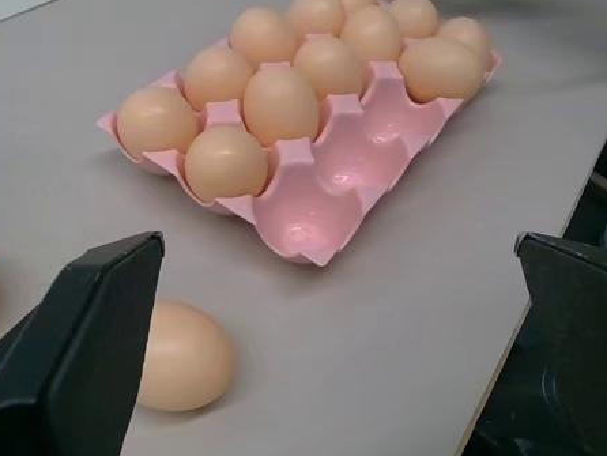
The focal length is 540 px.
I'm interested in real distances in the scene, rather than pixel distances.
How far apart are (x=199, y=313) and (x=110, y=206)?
0.304ft

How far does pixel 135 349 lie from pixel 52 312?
20 mm

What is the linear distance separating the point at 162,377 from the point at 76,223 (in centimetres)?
10.6

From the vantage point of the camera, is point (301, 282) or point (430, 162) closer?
point (301, 282)

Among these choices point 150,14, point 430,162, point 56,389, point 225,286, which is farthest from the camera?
point 150,14

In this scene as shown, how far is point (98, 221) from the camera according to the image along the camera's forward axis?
249 mm

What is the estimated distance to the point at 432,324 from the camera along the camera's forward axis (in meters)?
0.239

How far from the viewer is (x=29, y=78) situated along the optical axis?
31.2cm

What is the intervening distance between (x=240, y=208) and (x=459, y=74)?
150mm

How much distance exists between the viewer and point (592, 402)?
0.080 meters

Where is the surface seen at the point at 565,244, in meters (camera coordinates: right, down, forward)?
(0.045, 0.003, 0.094)

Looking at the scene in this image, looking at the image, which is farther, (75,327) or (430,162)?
(430,162)

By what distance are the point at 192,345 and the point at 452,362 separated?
0.365ft

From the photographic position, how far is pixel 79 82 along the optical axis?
316 mm

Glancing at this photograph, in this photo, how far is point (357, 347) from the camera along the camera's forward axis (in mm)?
225

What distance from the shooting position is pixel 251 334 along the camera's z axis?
222 mm

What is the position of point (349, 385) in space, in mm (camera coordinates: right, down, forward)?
(18, 62, 214)

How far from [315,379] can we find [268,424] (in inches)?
1.02

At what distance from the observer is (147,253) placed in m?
0.089

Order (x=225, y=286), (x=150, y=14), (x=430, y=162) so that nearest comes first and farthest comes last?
(x=225, y=286), (x=430, y=162), (x=150, y=14)

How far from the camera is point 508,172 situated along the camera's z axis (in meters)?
0.318

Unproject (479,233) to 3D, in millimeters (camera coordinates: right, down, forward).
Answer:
(91, 3, 281)
